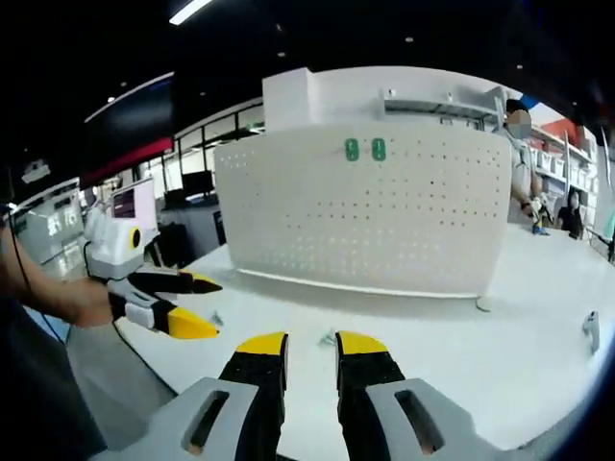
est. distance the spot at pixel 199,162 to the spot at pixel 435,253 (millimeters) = 5073
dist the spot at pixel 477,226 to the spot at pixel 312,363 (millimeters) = 408
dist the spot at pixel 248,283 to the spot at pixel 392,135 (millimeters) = 496
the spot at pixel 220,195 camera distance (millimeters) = 521
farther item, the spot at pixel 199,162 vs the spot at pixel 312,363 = spot at pixel 199,162
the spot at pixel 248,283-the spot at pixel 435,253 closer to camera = spot at pixel 435,253
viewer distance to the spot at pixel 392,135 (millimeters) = 325
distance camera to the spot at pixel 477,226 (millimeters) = 316
